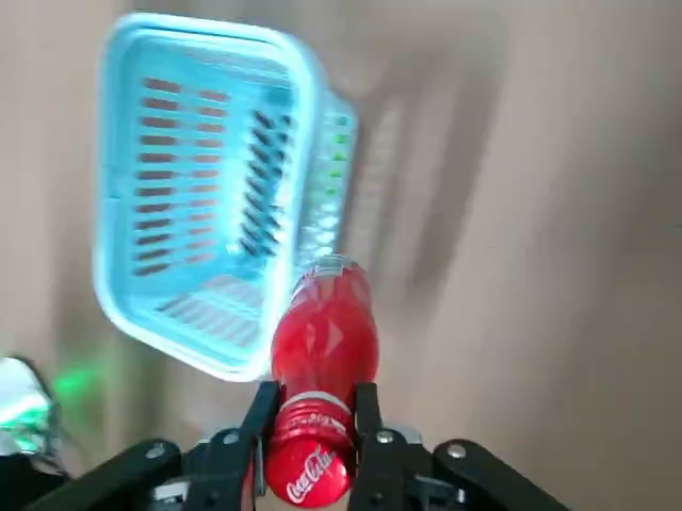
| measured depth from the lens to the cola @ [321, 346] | 160 mm. |
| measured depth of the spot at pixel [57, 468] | 915 mm. |
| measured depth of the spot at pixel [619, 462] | 452 mm. |
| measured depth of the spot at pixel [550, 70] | 400 mm. |
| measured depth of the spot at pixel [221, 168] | 547 mm. |
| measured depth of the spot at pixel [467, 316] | 485 mm. |
